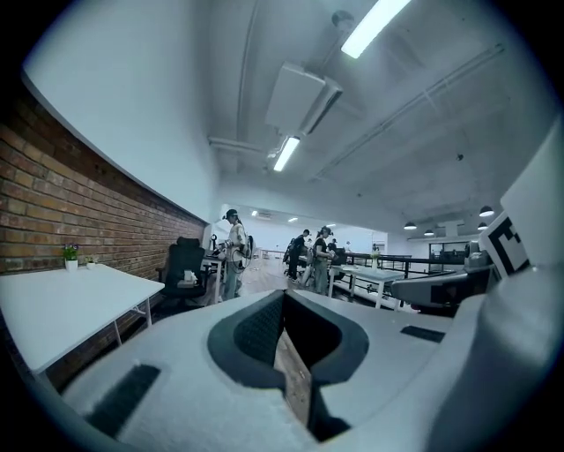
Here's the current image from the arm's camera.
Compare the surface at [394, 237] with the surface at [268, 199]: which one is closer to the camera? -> the surface at [268, 199]
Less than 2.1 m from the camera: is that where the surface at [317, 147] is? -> no
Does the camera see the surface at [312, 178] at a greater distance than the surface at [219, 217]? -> yes
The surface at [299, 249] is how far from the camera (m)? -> approximately 3.72 m
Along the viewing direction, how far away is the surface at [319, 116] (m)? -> approximately 1.49 m
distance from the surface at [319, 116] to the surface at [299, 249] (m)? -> approximately 3.12 m
